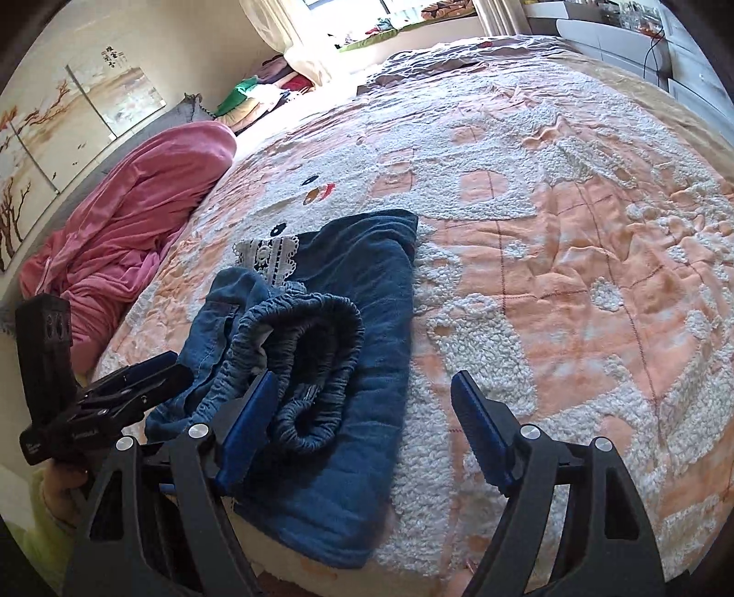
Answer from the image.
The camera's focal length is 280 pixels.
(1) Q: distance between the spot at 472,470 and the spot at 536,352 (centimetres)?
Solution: It's about 6.7 cm.
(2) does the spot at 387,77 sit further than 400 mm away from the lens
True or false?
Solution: True.
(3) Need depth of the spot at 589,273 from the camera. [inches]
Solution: About 5.1 in.
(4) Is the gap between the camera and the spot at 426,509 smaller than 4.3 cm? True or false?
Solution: False.
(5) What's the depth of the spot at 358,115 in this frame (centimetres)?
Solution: It's 53.8 cm away.
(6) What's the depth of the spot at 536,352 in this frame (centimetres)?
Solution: Close to 12.2 cm.
